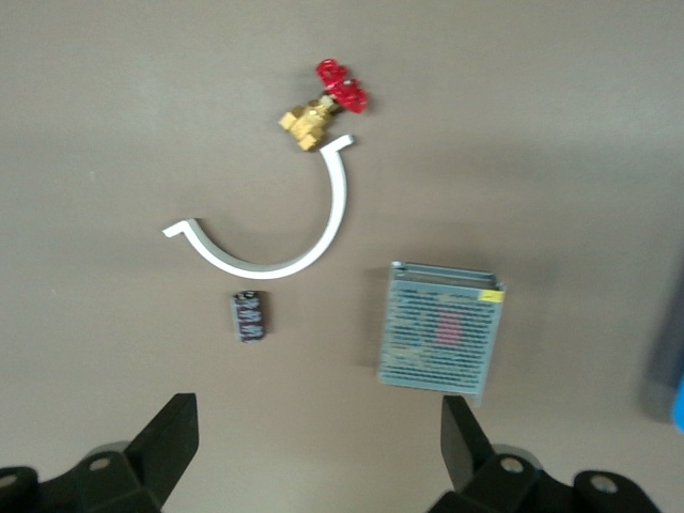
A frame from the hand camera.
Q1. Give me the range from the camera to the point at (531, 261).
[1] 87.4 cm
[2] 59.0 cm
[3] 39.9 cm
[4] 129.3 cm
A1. [3] 39.9 cm

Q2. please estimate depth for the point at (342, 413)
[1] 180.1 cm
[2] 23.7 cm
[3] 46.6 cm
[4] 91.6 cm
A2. [3] 46.6 cm

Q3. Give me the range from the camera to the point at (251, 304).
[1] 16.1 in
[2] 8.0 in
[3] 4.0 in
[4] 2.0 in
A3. [1] 16.1 in

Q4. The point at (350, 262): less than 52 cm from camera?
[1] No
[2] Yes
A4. [2] Yes

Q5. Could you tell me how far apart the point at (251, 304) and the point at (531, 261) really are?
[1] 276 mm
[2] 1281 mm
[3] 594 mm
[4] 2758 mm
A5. [1] 276 mm

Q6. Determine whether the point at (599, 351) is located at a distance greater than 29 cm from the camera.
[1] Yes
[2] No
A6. [1] Yes

